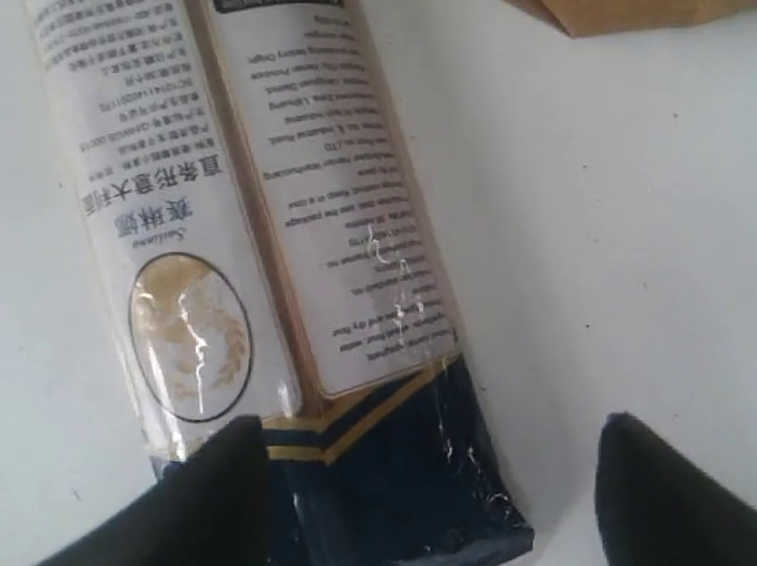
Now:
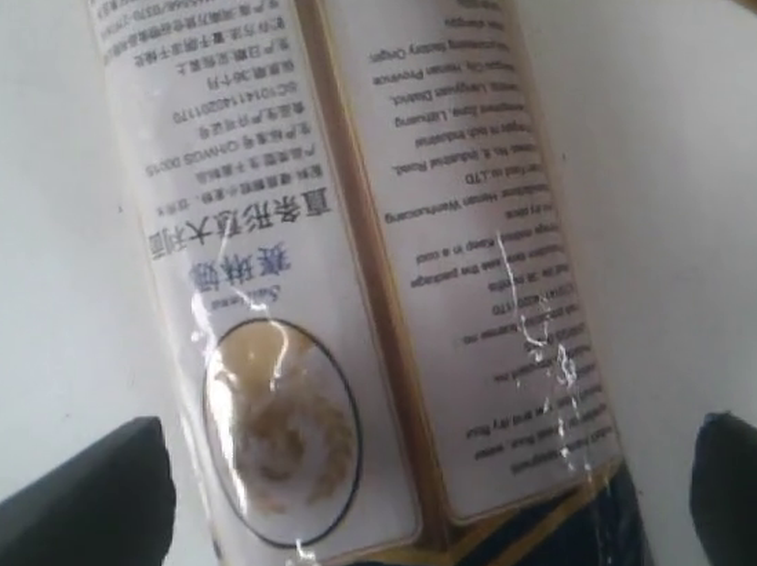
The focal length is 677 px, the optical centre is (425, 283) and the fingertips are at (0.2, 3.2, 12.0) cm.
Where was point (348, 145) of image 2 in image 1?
[233, 123]
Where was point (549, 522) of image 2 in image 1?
[399, 396]
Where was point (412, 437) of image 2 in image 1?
[292, 336]
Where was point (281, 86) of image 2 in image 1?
[181, 81]
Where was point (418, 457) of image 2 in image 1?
[296, 351]
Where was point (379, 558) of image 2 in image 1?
[269, 425]
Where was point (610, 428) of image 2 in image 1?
[448, 331]
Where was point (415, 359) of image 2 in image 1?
[291, 279]
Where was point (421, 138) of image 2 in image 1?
[289, 117]
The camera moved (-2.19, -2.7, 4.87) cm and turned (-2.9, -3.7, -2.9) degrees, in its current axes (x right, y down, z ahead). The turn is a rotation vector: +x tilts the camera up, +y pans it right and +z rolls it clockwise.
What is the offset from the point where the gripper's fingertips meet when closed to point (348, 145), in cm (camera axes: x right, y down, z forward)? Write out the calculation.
In image 1: (233, 123)
Lens distortion: small
Corrected for the turn = (233, 123) rotated by (2.9, 3.7, 2.9) degrees = (286, 81)
Shift in y = 81 - 145 = -64 px
Pixels from centre = 81 - 283 = -202 px
Depth = (focal length * move down - pixels from centre * move ahead) / shift = (677 * (-2.7) - (-202) * 4.87) / (-64) = (-1827.9 - (-983.74)) / (-64) = -844.16 / (-64) = 13.2 cm
Right of the camera = (x - centre x) * depth / focal length = (348 - 425) * 13.2 / 677 = -1.5 cm
Down from the camera = (y - centre y) * depth / focal length = (145 - 283) * 13.2 / 677 = -2.7 cm
Offset = (right, down, depth) - fingertips = (-1.5, -2.7, 13.2) - (0.2, 3.2, 12.0) = (-1.7, -5.9, 1.2) cm
Between the fingers? no
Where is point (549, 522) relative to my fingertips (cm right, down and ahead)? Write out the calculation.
In image 1: (399, 396)
Lens distortion: small
Corrected for the turn = (399, 396) rotated by (2.9, 3.7, 2.9) degrees = (438, 361)
Shift in y = 361 - 522 = -161 px
Pixels from centre = 361 - 283 = 78 px
Depth = (focal length * move down - pixels from centre * move ahead) / shift = (677 * (-2.7) - 78 * 4.87) / (-161) = (-1827.9 - 379.86) / (-161) = -2207.76 / (-161) = 13.7 cm
Right of the camera = (x - centre x) * depth / focal length = (549 - 425) * 13.7 / 677 = 2.5 cm
Down from the camera = (y - centre y) * depth / focal length = (522 - 283) * 13.7 / 677 = 4.8 cm
Offset = (right, down, depth) - fingertips = (2.5, 4.8, 13.7) - (0.2, 3.2, 12.0) = (2.3, 1.6, 1.7) cm
Between the fingers? no
